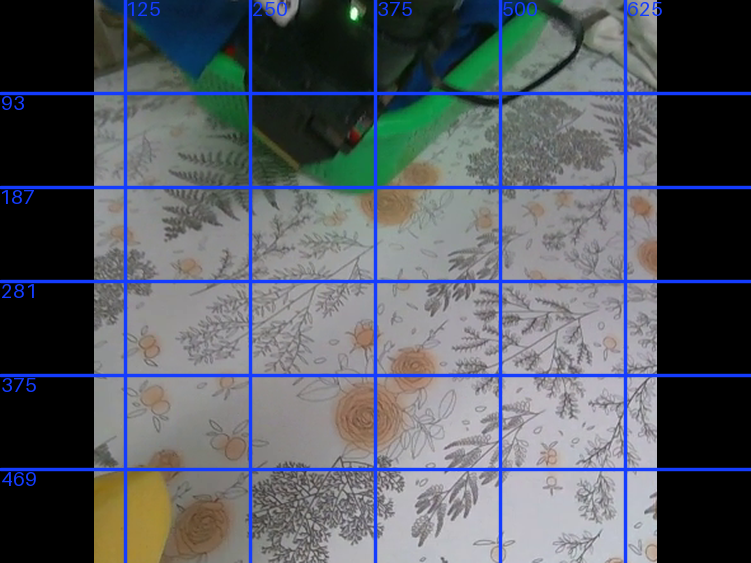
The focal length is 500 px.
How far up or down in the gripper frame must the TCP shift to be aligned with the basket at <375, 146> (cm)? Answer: up by 2.7 centimetres
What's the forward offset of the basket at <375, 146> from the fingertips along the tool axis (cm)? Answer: 25.0 centimetres
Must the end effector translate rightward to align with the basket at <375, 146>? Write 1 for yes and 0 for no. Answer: 0
